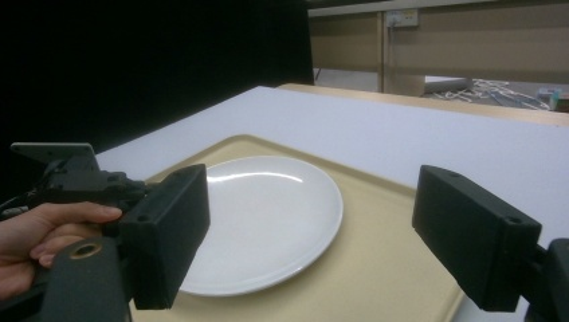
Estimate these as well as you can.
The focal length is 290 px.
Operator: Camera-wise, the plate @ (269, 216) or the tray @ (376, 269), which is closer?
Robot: tray
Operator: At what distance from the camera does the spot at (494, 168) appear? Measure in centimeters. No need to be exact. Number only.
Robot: 31
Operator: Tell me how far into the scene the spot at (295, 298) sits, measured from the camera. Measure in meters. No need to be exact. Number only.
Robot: 0.22
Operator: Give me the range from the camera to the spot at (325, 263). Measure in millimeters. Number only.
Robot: 247
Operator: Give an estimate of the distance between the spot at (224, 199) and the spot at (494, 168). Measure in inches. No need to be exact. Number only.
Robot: 12
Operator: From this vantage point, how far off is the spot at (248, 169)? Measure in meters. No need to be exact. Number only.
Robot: 0.39
